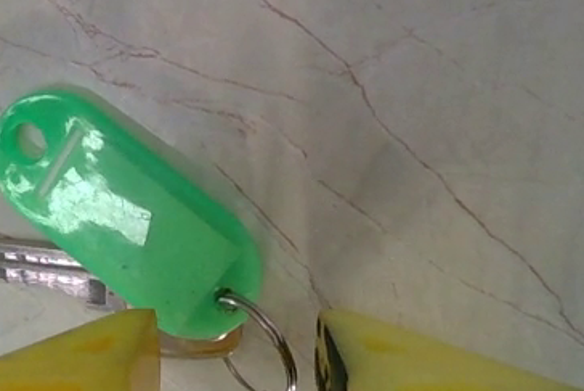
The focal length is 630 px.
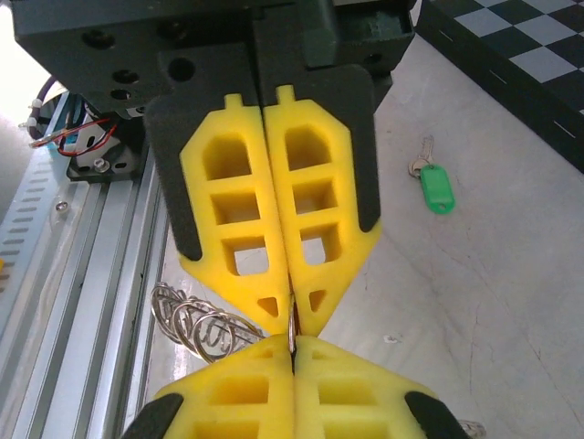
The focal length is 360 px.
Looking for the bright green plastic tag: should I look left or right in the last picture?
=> right
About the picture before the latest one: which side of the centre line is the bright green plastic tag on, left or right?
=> left
